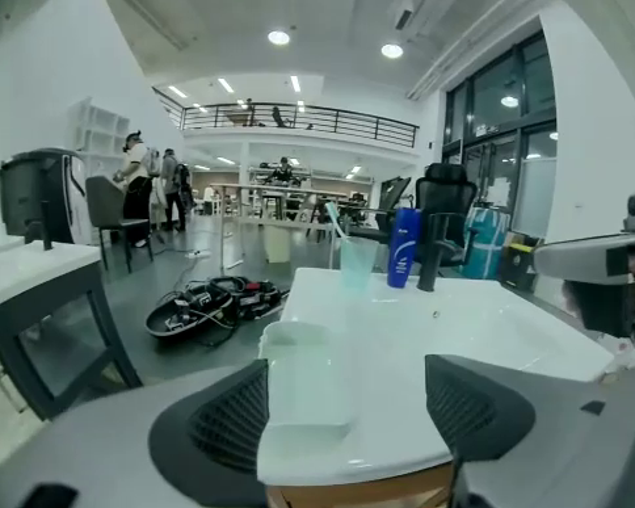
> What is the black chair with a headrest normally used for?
Sitting on
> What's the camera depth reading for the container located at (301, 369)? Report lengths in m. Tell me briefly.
0.19 meters.
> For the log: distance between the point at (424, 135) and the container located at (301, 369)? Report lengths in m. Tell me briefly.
Looks like 6.23 meters.
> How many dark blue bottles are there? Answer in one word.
One
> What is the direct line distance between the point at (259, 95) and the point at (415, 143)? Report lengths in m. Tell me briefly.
Straight line: 4.62 meters.
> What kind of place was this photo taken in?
It was taken in a large indoor workspace with a high ceiling and an upper level with a railing.
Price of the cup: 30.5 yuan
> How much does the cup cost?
30.5 yuan
